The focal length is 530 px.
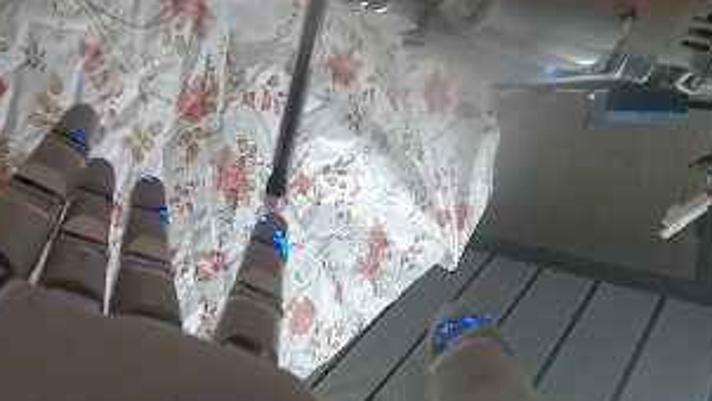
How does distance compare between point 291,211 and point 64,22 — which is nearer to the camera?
point 64,22

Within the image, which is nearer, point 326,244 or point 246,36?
point 246,36

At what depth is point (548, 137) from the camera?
234.8cm

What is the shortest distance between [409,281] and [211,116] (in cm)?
62.9

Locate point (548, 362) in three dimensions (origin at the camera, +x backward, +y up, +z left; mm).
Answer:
(-2114, -522, -625)

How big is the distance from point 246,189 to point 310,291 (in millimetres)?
246

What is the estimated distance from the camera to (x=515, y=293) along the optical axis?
2.397 m

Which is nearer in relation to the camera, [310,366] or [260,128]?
[260,128]

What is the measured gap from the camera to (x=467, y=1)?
0.830 feet

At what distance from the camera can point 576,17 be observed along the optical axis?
26.9 centimetres

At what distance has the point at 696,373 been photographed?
2076 millimetres

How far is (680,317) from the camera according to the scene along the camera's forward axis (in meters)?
2.296

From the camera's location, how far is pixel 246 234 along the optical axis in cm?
77.0

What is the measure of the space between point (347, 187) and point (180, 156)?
1.147 feet

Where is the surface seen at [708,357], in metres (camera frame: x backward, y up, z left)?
(-2.136, -0.476, -1.094)

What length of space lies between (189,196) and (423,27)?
0.505 meters

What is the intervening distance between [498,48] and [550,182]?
2266mm

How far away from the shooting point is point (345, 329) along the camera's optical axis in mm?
1039

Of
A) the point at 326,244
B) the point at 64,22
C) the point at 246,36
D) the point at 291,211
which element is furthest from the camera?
the point at 326,244

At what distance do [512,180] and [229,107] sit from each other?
195.0 cm

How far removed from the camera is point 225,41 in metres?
0.697

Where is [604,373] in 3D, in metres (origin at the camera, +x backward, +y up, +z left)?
(-2.074, -0.535, -0.779)

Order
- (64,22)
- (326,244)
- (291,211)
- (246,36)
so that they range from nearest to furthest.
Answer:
(64,22) → (246,36) → (291,211) → (326,244)
